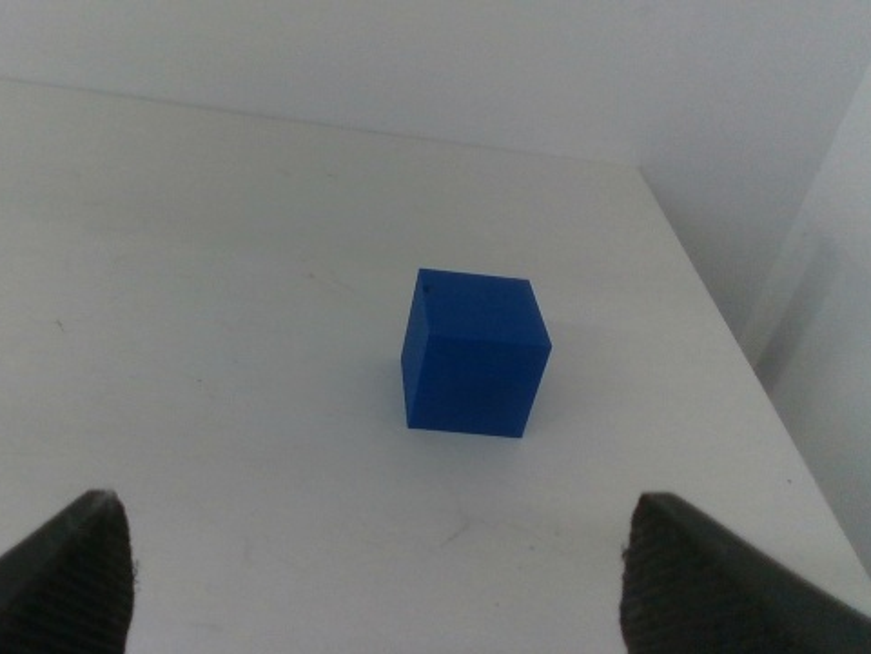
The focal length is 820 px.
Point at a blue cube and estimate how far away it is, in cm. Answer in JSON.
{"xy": [478, 346], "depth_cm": 33.0}
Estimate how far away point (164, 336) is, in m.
0.390
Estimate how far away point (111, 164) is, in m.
0.522
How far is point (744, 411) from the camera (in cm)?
40.2
